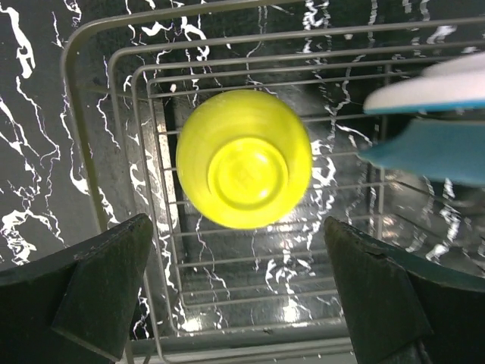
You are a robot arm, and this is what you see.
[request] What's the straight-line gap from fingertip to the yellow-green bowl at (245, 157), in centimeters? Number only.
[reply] 5.3
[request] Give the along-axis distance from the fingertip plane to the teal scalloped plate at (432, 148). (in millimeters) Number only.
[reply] 26
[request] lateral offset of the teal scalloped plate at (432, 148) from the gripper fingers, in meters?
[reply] right by 0.095
